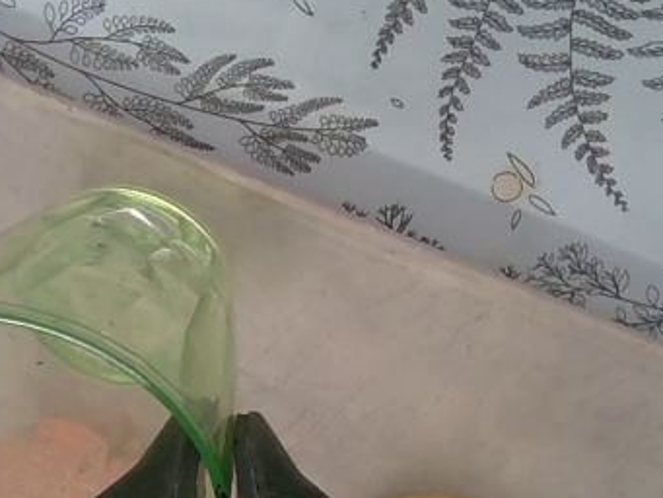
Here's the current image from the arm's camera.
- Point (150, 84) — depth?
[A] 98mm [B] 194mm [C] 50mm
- [B] 194mm
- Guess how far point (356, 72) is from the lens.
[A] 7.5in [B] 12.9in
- [A] 7.5in
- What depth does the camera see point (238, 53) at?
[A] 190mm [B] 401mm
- [A] 190mm
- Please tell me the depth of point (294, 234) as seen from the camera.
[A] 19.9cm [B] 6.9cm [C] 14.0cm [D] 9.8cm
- [A] 19.9cm
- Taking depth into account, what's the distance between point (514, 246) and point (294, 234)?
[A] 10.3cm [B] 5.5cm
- [B] 5.5cm
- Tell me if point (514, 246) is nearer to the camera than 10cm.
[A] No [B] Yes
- [A] No
